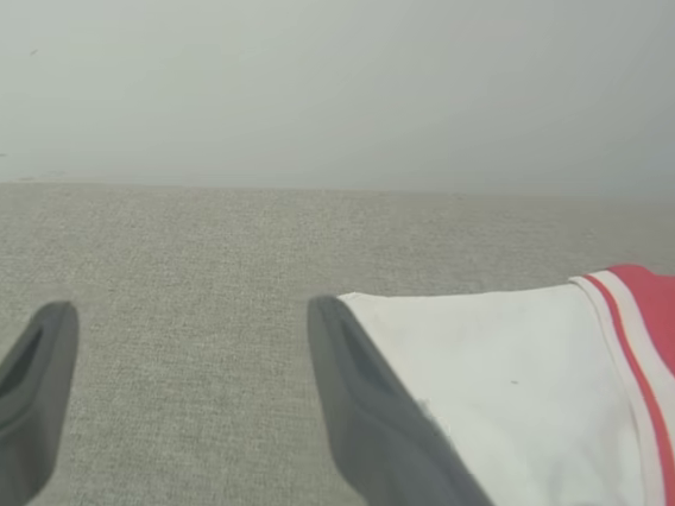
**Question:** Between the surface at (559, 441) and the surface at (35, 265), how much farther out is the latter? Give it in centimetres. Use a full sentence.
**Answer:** The additional distance from the camera to the surface at (35, 265), beyond the surface at (559, 441), is 8.6 cm.

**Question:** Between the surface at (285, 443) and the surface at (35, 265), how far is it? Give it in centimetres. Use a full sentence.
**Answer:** Going straight from the surface at (35, 265) to the surface at (285, 443) covers 17.9 cm.

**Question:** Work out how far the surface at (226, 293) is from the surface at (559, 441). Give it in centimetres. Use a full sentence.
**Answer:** The actual distance between the surface at (226, 293) and the surface at (559, 441) is close to 15.2 cm.

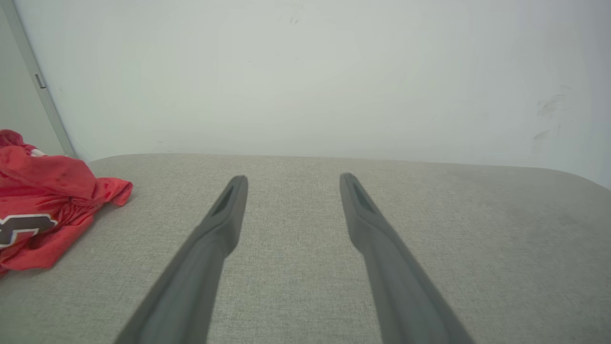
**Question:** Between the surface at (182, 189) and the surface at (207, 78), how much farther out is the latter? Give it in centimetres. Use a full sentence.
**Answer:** The additional distance from the camera to the surface at (207, 78), beyond the surface at (182, 189), is 24.2 cm.

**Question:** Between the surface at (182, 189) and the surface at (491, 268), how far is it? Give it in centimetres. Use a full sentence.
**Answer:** Going straight from the surface at (491, 268) to the surface at (182, 189) covers 40.7 cm.

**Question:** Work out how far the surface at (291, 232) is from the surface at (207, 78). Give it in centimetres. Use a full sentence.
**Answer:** The actual distance between the surface at (291, 232) and the surface at (207, 78) is close to 48.7 cm.

